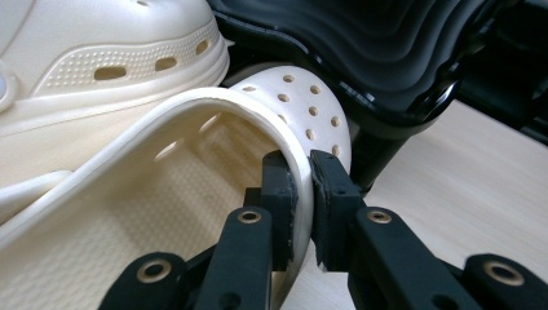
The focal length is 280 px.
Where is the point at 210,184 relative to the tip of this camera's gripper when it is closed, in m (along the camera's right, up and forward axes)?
(-0.047, -0.011, 0.058)

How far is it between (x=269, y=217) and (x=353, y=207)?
23mm

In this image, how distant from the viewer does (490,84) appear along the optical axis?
4.035 feet

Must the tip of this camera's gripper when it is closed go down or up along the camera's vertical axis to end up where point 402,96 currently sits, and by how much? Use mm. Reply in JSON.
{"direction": "up", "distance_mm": 56}

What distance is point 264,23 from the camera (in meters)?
0.251

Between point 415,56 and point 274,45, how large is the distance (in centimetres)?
12.9

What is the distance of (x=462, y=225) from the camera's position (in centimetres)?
30.5

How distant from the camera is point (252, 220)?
2.73 inches

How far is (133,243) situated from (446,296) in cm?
13.4

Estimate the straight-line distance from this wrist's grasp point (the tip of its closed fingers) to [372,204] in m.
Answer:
0.208

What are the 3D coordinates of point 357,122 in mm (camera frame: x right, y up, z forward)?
(68, 26, 227)

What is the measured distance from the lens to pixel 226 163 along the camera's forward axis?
172mm

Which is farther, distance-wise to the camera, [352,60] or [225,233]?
[352,60]

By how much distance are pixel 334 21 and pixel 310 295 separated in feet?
0.777

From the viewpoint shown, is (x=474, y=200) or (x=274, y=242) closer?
(x=274, y=242)

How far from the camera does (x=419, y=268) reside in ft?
0.171

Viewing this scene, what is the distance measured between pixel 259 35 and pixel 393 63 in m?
0.123

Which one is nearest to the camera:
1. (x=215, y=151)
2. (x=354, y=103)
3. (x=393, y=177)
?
(x=215, y=151)

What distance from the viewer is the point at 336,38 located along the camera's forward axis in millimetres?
253

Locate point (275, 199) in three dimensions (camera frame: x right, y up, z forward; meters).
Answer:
(0.001, -0.012, 0.076)

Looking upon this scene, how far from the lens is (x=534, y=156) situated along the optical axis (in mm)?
449

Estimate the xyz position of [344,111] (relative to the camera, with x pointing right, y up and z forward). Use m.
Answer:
(0.058, 0.035, 0.229)

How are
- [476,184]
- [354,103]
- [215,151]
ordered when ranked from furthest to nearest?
[476,184] → [354,103] → [215,151]

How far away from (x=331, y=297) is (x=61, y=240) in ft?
0.609

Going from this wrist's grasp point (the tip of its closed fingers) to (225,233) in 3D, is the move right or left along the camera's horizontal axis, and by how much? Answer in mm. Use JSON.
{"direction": "left", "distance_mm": 20}

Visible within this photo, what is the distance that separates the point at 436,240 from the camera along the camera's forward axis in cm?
28.1

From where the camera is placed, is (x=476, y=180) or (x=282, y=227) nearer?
(x=282, y=227)
